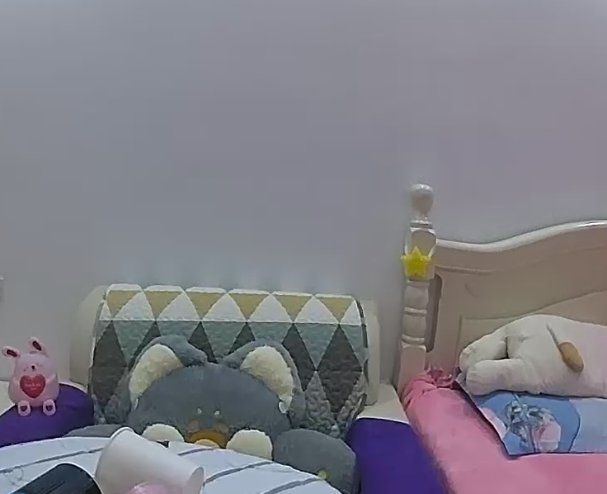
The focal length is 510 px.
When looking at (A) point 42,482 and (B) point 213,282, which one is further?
(B) point 213,282

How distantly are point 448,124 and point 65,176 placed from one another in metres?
1.046

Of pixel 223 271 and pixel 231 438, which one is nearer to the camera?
pixel 231 438

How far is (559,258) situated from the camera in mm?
1310

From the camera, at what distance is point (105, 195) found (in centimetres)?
131.7

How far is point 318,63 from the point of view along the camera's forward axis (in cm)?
130.4

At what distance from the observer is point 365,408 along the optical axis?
1.128 meters

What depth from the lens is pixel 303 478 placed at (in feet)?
1.685

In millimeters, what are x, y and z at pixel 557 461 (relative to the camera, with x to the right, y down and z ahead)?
(549, 380, 892)

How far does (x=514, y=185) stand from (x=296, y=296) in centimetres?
69.2

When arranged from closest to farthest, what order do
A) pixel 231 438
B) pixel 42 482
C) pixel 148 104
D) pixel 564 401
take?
1. pixel 42 482
2. pixel 231 438
3. pixel 564 401
4. pixel 148 104

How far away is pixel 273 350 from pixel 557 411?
670mm

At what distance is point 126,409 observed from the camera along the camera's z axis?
1.018 m

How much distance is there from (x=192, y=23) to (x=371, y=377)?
1.021 meters

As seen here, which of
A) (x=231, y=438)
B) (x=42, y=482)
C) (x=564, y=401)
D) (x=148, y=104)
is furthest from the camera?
(x=148, y=104)

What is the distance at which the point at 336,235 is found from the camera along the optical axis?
1336 millimetres

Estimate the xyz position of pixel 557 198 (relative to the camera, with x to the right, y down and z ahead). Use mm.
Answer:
(737, -182, 1342)

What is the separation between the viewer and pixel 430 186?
1330mm

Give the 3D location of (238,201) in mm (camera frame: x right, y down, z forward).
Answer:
(-163, -120, 1325)

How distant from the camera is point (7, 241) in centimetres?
132.0

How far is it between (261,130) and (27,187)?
675 mm

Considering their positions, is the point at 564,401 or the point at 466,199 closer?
the point at 564,401

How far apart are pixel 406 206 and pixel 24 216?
1.056m
